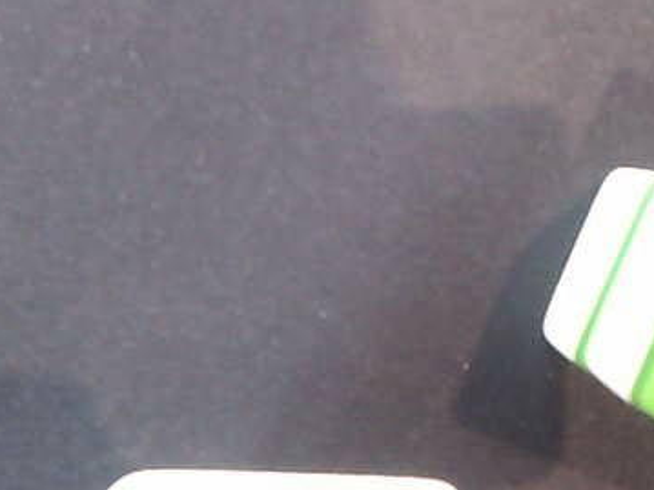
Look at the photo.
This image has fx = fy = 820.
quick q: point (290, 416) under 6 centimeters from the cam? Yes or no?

no

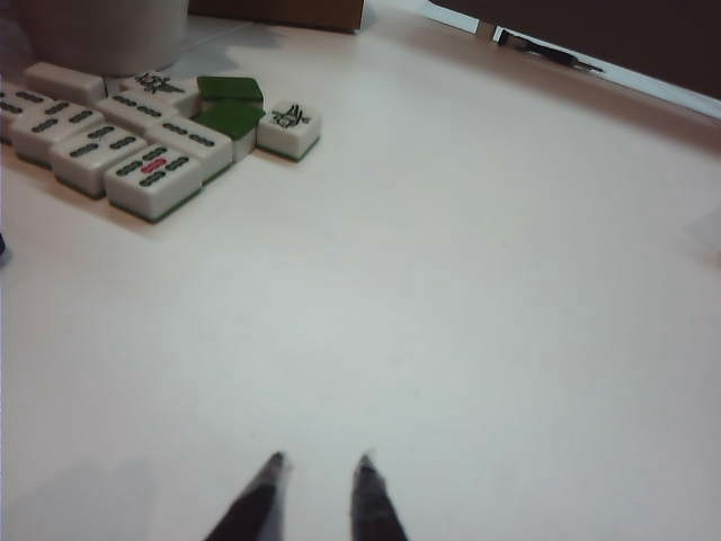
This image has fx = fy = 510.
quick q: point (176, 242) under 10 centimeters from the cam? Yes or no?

no

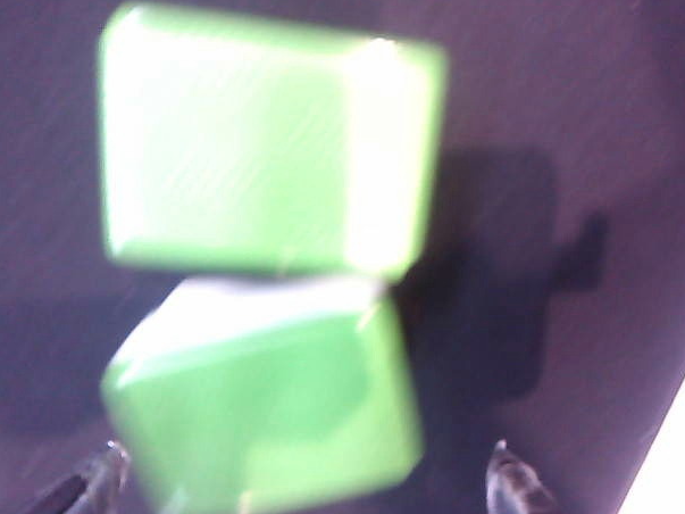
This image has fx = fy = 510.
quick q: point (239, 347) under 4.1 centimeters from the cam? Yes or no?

no

